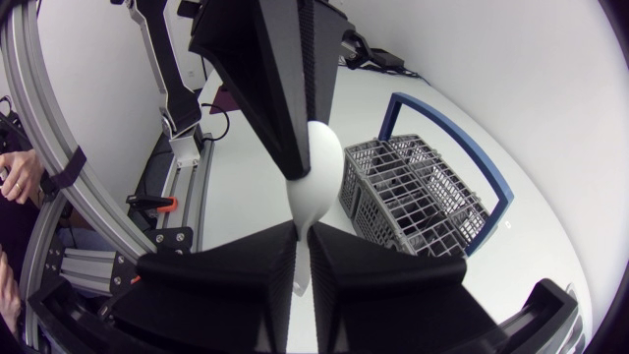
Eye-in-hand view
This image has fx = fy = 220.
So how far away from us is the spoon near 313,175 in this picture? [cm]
About 7.4cm
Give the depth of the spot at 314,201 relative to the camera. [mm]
About 77mm
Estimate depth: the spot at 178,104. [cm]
About 36.6cm
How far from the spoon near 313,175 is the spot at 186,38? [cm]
About 300.9cm
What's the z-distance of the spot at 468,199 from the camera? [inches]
About 9.9in
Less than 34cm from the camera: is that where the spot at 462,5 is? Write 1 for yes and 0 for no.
0
